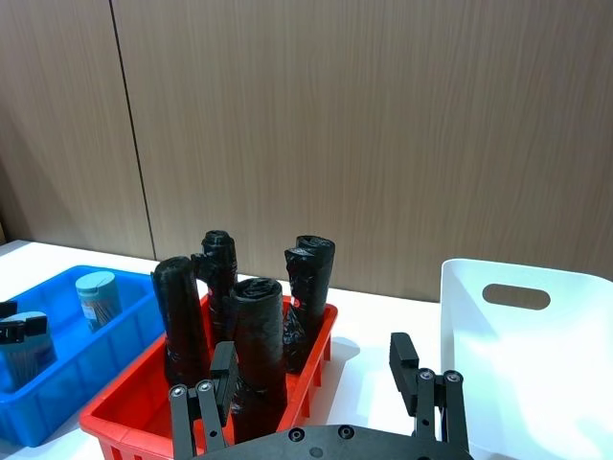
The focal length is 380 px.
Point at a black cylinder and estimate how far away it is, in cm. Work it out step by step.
Position in the image: (186, 364)
Opposite edges: (164, 324), (201, 319)
Span in the image = √((201 − 164)² + (324 − 319)²) = 37 px
Real span ≈ 3.7 cm
Distance from the camera = focal length × real span ÷ span in the image = 380 × 3.7 ÷ 37 = 38.0 cm
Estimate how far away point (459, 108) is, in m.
0.505
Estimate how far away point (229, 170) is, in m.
0.643
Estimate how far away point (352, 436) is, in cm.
10.8
